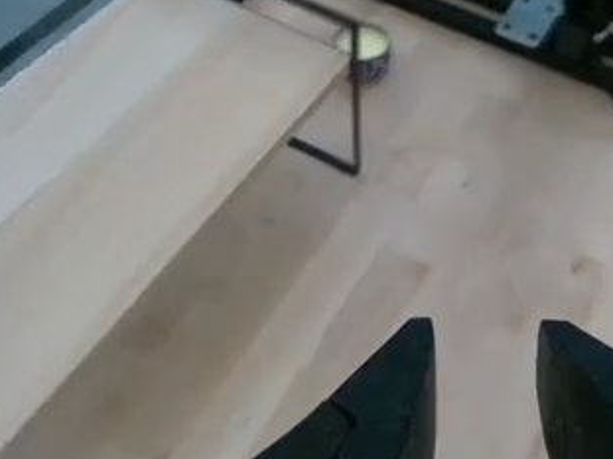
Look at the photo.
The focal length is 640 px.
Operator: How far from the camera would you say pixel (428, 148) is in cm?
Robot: Roughly 62.3 centimeters.
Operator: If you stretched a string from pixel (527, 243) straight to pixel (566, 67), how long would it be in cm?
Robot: Roughly 23.0 centimeters.
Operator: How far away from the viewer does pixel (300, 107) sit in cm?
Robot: Roughly 46.7 centimeters.
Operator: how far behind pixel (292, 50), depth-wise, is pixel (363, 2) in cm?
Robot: Roughly 24.4 centimeters.
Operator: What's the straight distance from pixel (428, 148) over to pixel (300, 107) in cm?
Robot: Roughly 20.0 centimeters.
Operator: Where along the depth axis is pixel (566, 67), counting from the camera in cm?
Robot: Roughly 65.8 centimeters.
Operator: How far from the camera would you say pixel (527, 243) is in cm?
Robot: Roughly 55.7 centimeters.
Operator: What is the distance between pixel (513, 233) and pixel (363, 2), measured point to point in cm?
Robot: Roughly 34.3 centimeters.
